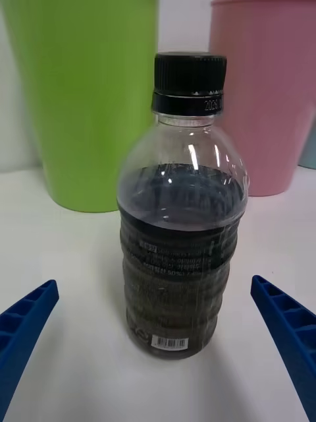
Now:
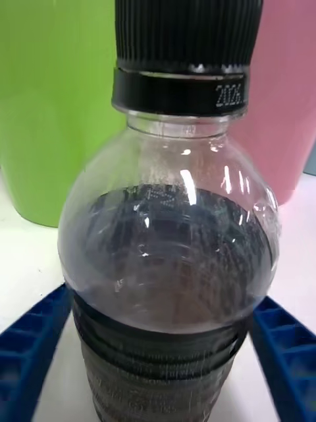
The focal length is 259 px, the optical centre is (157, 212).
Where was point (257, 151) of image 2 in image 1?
[255, 147]
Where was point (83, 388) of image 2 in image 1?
[121, 320]
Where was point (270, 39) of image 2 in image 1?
[262, 55]
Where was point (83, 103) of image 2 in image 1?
[113, 111]
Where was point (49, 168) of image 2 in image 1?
[84, 163]
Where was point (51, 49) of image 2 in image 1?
[90, 71]
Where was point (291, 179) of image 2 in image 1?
[287, 170]
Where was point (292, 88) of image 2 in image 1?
[282, 94]
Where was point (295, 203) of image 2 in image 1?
[292, 192]
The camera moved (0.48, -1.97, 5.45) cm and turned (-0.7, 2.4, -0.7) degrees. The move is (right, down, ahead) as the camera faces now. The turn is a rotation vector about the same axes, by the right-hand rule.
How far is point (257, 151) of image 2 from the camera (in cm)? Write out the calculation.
Same point in image 1: (255, 147)
Lens distortion: small
Without the rotation = (255, 147) rotated by (0.7, -2.4, 0.7) degrees = (244, 146)
Parallax in x = 244 - 257 = -13 px
Pixels from centre = 244 - 157 = 87 px
Depth = (focal length · move right - pixels from centre · move ahead) / parallax = (259 · 0.48 - 87 · 5.45) / (-13) = (124.32 - 474.15) / (-13) = -349.83 / (-13) = 26.9 cm
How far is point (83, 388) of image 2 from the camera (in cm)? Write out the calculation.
Same point in image 1: (121, 320)
Lens distortion: small
Without the rotation = (121, 320) rotated by (0.7, -2.4, 0.7) degrees = (109, 317)
Parallax in y = 317 - 388 = -71 px
Pixels from centre = 317 - 212 = 105 px
Depth = (focal length · move down - pixels from centre · move ahead) / parallax = (259 · (-1.97) - 105 · 5.45) / (-71) = (-510.23 - 572.25) / (-71) = -1082.48 / (-71) = 15.2 cm
